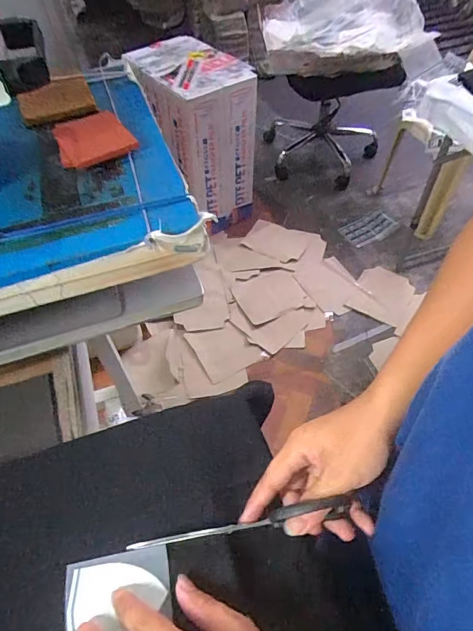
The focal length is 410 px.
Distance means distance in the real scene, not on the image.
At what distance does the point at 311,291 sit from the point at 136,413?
86.8cm

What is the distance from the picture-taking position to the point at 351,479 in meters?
0.314

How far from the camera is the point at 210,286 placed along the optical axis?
5.587 feet

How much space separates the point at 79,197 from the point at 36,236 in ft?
0.222

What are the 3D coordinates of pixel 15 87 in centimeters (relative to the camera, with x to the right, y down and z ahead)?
(-20.7, -21.4, 38.4)

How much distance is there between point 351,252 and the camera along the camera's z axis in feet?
6.256

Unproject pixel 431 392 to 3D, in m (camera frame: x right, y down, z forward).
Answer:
(0.125, 0.049, 0.262)

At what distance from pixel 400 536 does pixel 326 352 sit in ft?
4.081

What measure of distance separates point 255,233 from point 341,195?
56.3 cm

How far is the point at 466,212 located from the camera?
2.096 metres

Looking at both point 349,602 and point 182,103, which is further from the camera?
point 182,103

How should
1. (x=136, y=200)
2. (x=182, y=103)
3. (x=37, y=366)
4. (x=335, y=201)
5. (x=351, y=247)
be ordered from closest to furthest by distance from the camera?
(x=136, y=200), (x=37, y=366), (x=182, y=103), (x=351, y=247), (x=335, y=201)

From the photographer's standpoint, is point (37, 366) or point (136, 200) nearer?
point (136, 200)

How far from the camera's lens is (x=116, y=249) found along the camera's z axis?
0.401 meters

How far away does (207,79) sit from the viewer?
60.52 inches

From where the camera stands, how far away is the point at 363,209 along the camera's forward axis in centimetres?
209.2

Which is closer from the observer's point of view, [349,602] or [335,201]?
[349,602]

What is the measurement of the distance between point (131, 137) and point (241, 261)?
4.398ft

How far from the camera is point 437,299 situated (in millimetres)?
356

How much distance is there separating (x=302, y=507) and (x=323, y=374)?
3.931ft

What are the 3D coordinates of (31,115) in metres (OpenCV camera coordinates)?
(-0.263, -0.257, 0.525)

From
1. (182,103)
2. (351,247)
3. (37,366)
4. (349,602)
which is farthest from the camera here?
(351,247)

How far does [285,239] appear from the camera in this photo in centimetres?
194.5
